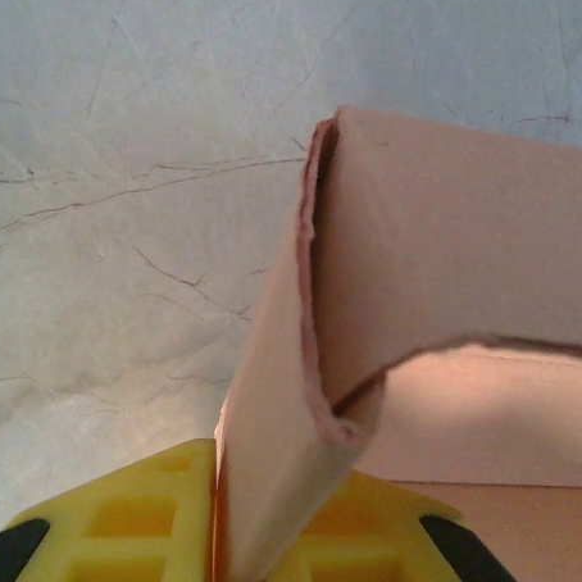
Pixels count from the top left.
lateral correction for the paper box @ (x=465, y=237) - Right
